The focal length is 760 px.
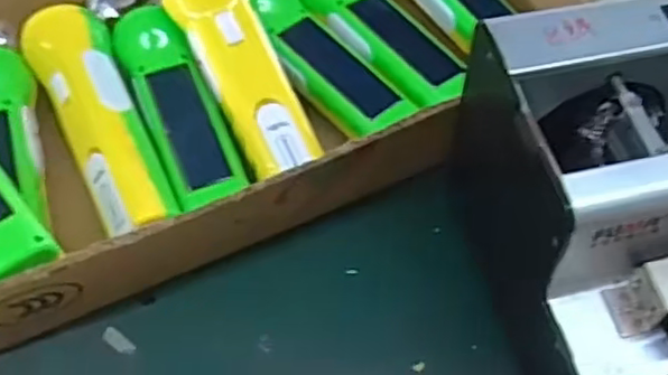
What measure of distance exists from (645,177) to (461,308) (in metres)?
0.153

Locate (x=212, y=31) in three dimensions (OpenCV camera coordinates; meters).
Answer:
(-0.071, -0.092, 0.466)

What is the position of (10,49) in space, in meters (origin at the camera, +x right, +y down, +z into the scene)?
(-0.197, -0.084, 0.492)

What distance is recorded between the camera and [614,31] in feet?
1.182

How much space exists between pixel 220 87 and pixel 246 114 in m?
0.024

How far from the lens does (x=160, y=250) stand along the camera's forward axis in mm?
407

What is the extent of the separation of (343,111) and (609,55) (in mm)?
173

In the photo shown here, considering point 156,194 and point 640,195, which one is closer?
point 640,195

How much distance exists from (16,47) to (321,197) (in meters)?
0.216

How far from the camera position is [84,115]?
458 mm

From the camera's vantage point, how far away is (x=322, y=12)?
52.0cm

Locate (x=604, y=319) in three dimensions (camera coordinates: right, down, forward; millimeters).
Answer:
(128, 63, 345)

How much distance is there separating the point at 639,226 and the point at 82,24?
0.350 meters

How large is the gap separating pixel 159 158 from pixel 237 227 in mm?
71

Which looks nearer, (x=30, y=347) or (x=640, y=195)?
(x=640, y=195)

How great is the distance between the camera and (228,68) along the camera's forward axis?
1.522 ft

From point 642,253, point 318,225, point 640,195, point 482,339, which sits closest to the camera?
point 640,195

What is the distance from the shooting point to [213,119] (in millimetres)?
470

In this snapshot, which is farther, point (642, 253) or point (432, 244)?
point (432, 244)

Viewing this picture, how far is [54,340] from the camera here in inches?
16.94

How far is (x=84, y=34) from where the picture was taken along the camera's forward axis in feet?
1.576

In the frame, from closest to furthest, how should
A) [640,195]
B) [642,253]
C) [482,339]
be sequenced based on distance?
1. [640,195]
2. [642,253]
3. [482,339]

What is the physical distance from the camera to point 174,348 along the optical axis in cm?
42.9
